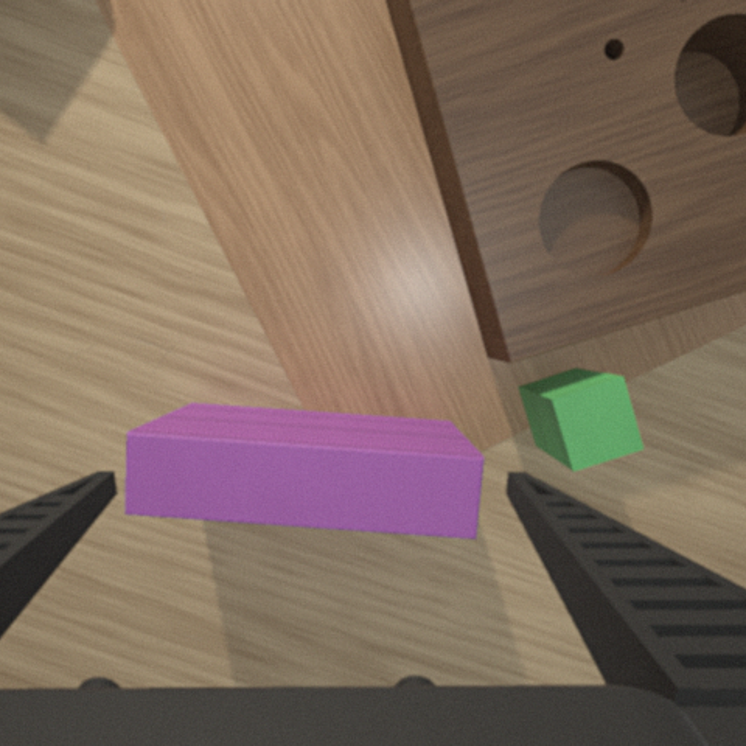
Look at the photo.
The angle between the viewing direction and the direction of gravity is 6°.
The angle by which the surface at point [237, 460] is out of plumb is 90°.
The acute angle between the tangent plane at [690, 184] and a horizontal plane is 0°.
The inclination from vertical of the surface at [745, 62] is 0°.
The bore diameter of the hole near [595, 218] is 4.4 cm.
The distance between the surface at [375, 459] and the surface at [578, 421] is 8.4 cm.
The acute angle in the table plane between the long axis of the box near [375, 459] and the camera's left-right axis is 4°.
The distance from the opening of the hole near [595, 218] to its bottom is 0.9 cm.
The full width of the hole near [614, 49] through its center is 0.8 cm.
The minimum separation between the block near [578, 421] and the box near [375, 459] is 3.5 cm.
